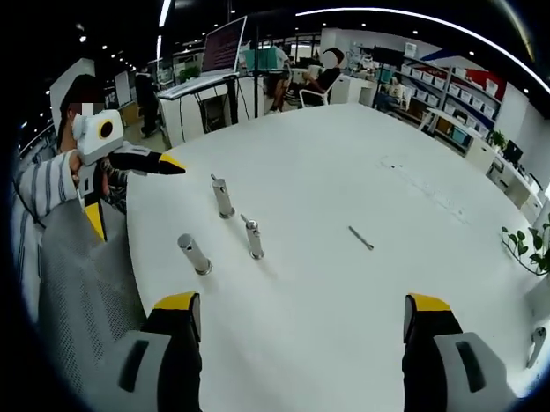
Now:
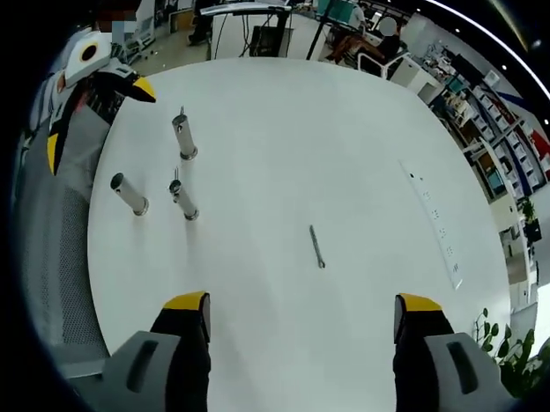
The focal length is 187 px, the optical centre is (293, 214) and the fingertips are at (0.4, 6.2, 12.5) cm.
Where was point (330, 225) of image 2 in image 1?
[360, 221]
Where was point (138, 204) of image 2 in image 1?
[204, 263]
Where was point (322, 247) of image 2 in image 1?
[365, 236]
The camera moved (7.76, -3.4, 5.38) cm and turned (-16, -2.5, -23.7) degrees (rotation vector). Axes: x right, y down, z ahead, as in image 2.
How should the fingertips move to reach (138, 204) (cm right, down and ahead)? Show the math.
Match in image 1: (204, 263)
Lens distortion: too large to triangulate
Depth ≈ 17.0 cm
Right of the camera ≈ -18.8 cm
Down from the camera ≈ -1.2 cm
From the fingertips = (right, down, depth) - fingertips = (-18.8, -1.2, 17.0) - (0.4, 6.2, 12.5) = (-19.2, -7.4, 4.5) cm
Between the fingers? no
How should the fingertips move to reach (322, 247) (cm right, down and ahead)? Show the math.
Match in image 1: (365, 236)
Lens distortion: too large to triangulate
Depth ≈ 21.4 cm
Right of the camera = (x - centre x) × depth / focal length = (322 - 293) × 21.4 / 187 = 3.3 cm
Down from the camera = (y - centre y) × depth / focal length = (247 - 214) × 21.4 / 187 = 3.8 cm
From the fingertips = (right, down, depth) - fingertips = (3.3, 3.8, 21.4) - (0.4, 6.2, 12.5) = (2.9, -2.4, 8.9) cm
Between the fingers? no
